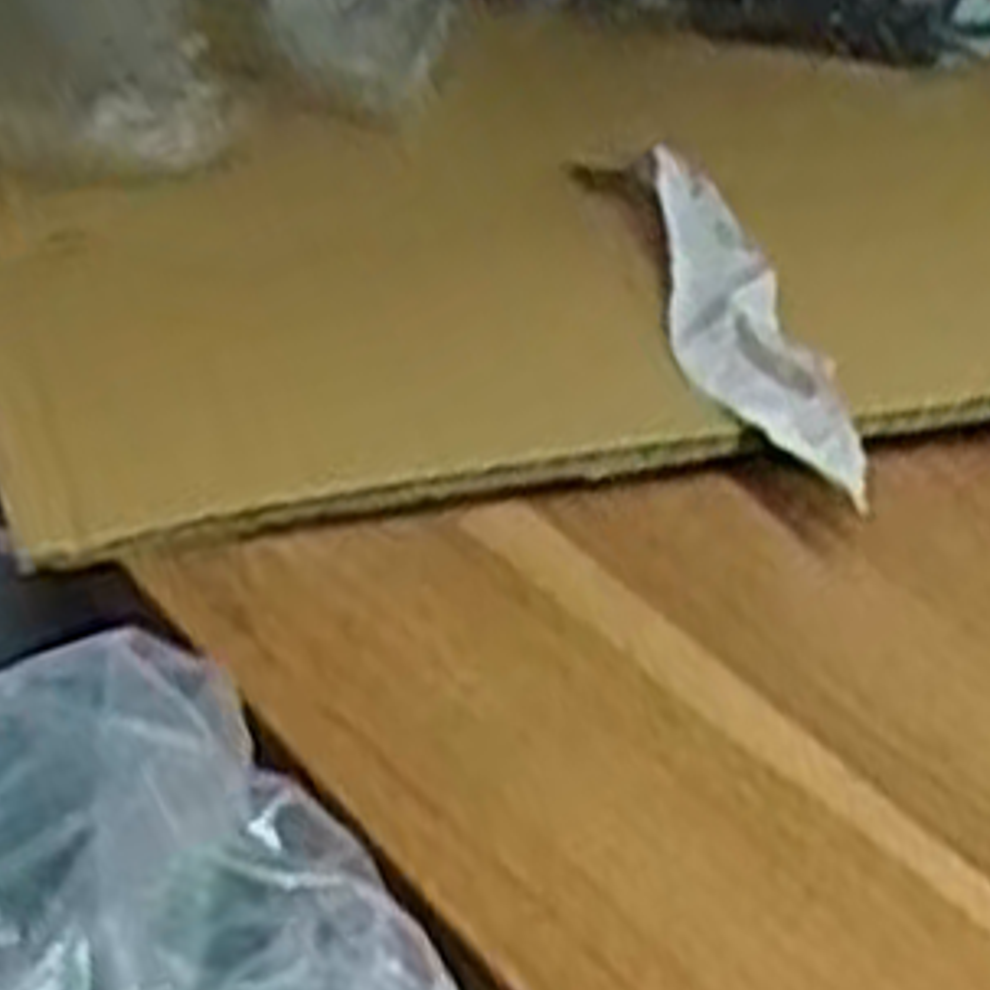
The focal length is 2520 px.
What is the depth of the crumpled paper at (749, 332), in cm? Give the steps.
Edge pixels: (650, 149), (865, 513)
Physical span ≈ 11.1 cm
Span in the image = √((865 − 650)² + (513 − 149)²) = 423 px
Depth = focal length × physical span ÷ span in the image = 2520 × 11.1 ÷ 423 = 66.1 cm
